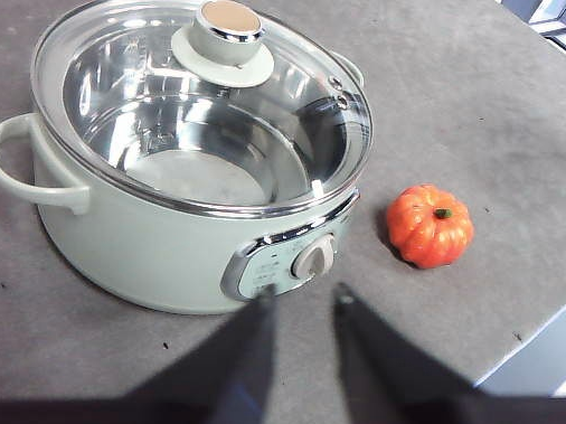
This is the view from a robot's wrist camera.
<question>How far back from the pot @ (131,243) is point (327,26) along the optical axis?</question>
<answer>44.6 centimetres</answer>
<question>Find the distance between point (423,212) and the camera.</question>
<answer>47.8 centimetres</answer>
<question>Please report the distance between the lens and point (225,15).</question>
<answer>32.9 centimetres</answer>
